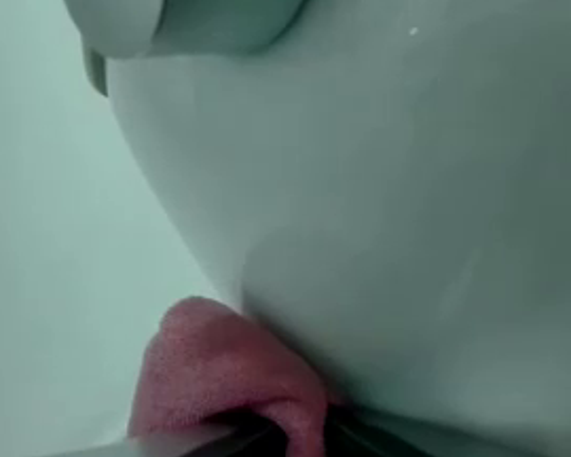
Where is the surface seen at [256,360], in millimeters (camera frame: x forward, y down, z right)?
(79, 34, -8)

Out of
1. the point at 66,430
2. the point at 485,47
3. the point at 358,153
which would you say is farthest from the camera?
the point at 66,430

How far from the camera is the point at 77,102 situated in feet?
0.816

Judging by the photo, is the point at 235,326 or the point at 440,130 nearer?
the point at 440,130

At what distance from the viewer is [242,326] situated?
0.293 ft

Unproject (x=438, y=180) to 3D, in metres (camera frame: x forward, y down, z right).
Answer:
(0.063, -0.010, 0.032)

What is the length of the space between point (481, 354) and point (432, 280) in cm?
2.2

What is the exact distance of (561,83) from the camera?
0.041m

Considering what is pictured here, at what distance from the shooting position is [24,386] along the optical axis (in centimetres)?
20.2

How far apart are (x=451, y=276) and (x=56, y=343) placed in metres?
0.285

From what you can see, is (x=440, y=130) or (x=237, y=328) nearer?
(x=440, y=130)

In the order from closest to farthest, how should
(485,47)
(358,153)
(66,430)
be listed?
1. (485,47)
2. (358,153)
3. (66,430)

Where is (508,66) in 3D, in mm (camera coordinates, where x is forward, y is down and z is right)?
(46, -29, 39)

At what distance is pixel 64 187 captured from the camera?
23.9cm

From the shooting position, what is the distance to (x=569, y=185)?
45 mm

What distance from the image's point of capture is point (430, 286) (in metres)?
0.073

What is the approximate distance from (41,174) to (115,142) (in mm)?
68

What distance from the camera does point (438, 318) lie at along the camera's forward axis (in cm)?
6.9

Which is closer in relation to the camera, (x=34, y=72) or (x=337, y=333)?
(x=337, y=333)

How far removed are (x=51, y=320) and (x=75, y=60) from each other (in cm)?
22.7

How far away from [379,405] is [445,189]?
6.0cm

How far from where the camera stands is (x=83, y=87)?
0.827 feet
